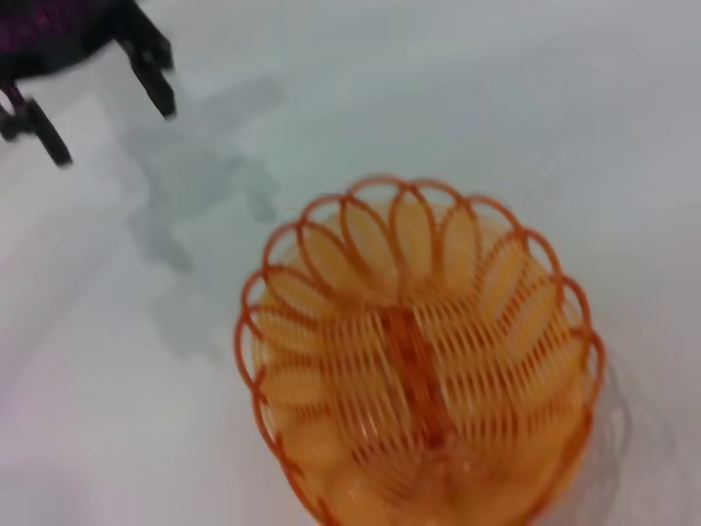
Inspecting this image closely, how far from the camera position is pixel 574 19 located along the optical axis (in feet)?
1.58

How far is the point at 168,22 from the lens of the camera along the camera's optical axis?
58.0 centimetres

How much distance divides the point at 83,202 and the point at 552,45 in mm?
330

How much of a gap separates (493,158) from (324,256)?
0.14 m

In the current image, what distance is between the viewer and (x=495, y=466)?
24.4cm

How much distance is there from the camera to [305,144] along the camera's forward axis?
42.7 cm

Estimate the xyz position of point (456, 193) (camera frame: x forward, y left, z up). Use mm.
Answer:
(349, -52, 38)

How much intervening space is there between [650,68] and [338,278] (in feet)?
0.86

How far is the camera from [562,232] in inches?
13.35

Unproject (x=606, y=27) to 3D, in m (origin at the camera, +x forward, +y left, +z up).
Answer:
(0.468, -0.173, 0.165)

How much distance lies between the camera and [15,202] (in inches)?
17.04

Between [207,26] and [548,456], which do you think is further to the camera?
[207,26]

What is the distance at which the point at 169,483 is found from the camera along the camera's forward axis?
0.28 m

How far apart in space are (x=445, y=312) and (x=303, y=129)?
0.645 ft

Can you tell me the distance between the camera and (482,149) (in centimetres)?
39.6

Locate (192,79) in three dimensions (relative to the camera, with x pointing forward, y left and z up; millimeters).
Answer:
(506, 126, 140)

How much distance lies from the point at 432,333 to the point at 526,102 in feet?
0.67

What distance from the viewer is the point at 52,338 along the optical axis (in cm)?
34.5

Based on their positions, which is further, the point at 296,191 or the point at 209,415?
the point at 296,191

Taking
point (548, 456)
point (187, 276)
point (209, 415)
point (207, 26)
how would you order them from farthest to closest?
point (207, 26) → point (187, 276) → point (209, 415) → point (548, 456)

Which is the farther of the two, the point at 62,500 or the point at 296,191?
the point at 296,191

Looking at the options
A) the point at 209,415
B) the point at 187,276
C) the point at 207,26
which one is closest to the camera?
the point at 209,415

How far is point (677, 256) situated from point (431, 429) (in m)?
0.15
